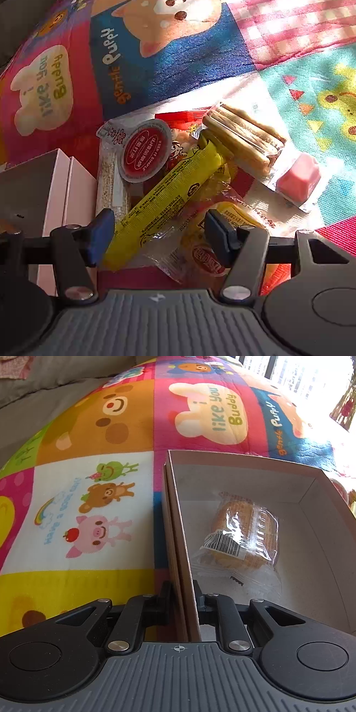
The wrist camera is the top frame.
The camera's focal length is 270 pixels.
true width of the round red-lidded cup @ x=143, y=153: 62 mm.
